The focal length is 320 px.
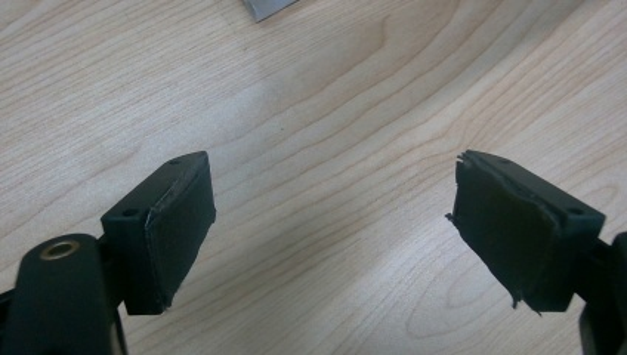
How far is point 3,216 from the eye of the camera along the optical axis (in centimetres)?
13.2

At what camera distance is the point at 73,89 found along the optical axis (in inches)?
5.69

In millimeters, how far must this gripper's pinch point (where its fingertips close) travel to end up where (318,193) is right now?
38

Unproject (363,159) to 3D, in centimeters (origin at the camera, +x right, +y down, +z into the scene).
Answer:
(2.3, -0.9, 14.9)

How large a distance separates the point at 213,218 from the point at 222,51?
0.284 feet

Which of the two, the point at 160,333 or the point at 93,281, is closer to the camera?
the point at 93,281

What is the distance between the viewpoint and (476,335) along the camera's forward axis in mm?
137

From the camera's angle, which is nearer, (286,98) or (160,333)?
(160,333)

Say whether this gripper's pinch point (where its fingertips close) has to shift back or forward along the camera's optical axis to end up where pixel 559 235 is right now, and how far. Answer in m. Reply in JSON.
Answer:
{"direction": "back", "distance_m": 0.045}

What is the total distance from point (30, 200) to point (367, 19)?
17.5 cm

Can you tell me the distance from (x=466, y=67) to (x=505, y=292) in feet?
0.360

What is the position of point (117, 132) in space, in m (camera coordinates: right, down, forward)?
(-0.088, -0.020, 0.142)

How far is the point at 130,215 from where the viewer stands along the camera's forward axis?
0.232 ft

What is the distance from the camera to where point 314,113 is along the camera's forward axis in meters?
0.151

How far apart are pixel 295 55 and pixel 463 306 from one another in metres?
0.139

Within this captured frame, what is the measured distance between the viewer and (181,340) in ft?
0.420

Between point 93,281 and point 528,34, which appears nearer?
point 93,281

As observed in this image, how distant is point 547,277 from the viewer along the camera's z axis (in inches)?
2.61

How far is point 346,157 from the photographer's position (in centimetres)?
14.8

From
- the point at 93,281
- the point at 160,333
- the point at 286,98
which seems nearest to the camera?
the point at 93,281

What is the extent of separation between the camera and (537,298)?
0.225 feet

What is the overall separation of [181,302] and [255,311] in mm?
30

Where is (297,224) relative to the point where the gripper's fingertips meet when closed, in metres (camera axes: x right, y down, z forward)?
(-0.012, 0.025, 0.033)

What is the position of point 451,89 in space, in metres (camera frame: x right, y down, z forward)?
(0.069, -0.044, 0.160)

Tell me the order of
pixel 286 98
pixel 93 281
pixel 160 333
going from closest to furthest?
pixel 93 281
pixel 160 333
pixel 286 98

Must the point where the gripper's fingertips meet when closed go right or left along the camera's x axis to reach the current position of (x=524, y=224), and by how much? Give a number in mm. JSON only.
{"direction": "right", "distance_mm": 43}

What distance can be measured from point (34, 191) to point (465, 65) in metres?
0.207
